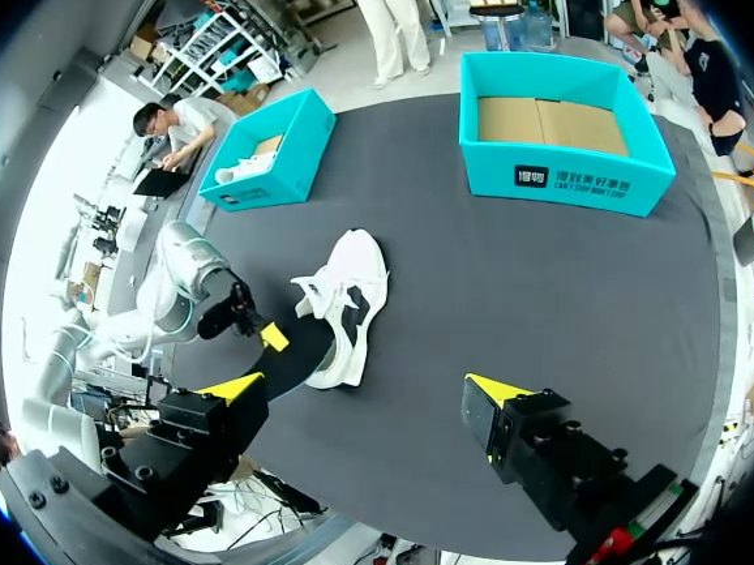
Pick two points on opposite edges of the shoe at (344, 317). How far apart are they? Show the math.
Physical span ≈ 25.7 cm
Edges: (335, 245), (354, 385)
Span in the image = √((354 − 335)² + (385 − 245)²) = 141 px
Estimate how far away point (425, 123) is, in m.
0.56
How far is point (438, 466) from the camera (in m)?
0.36
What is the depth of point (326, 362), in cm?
42.4
